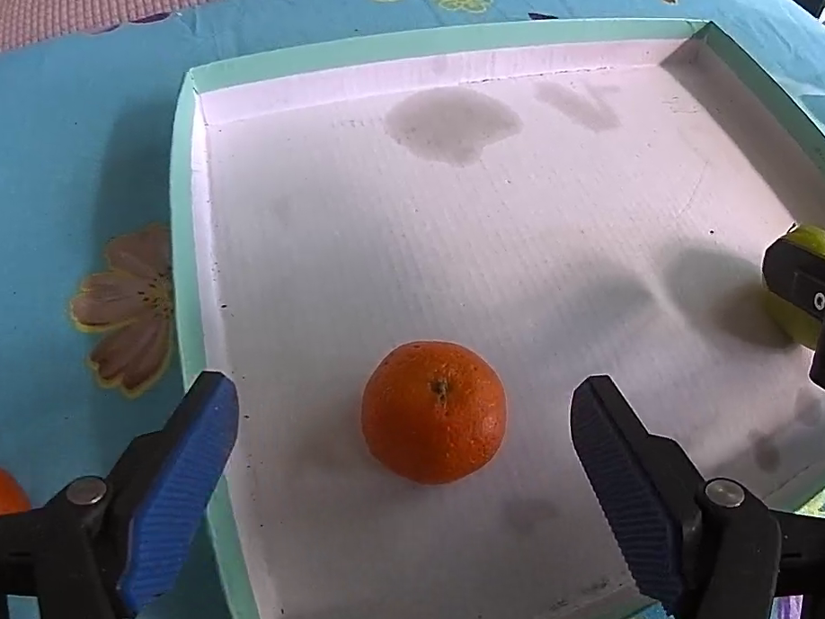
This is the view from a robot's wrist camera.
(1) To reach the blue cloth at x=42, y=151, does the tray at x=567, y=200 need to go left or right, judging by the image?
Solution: Left
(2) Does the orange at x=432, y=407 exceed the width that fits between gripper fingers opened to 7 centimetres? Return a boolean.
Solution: False
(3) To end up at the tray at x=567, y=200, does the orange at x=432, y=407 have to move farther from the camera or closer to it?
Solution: Farther
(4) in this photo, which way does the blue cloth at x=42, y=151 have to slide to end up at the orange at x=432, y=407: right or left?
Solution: Right
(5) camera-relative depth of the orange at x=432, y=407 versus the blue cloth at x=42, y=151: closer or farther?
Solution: Closer
